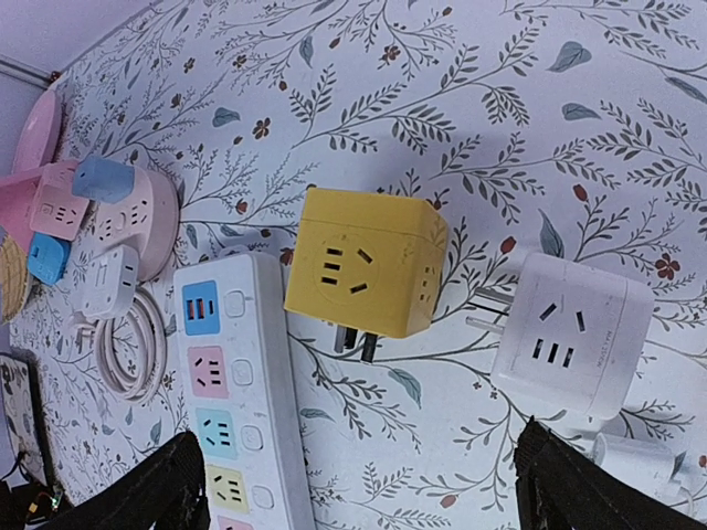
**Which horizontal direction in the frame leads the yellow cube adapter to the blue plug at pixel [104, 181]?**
left

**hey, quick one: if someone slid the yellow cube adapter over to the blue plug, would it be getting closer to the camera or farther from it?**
farther

